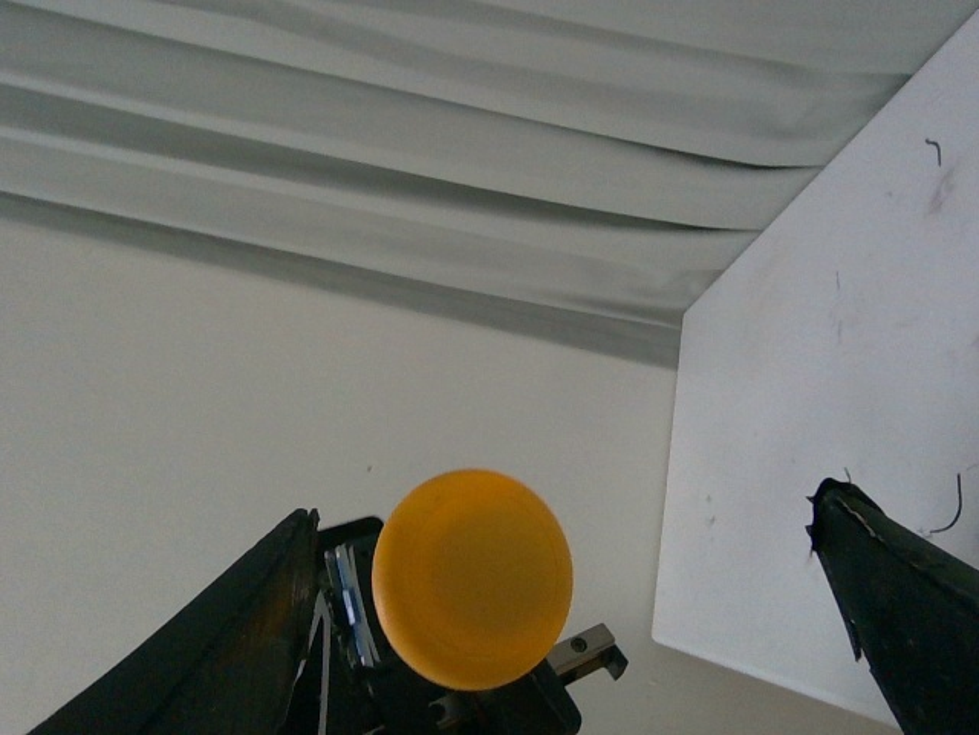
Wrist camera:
depth from camera for the cap at (471, 573)
In mm, please.
Answer:
That's 99mm.
How far should the hand move laterally to line up with the cap at (471, 573)? In mm, please.
Answer:
Something like 11mm left.
In the end effector frame, what up/down move lines me up with the cap at (471, 573)? In mm, please.
Answer:
Estimate: 8mm down.
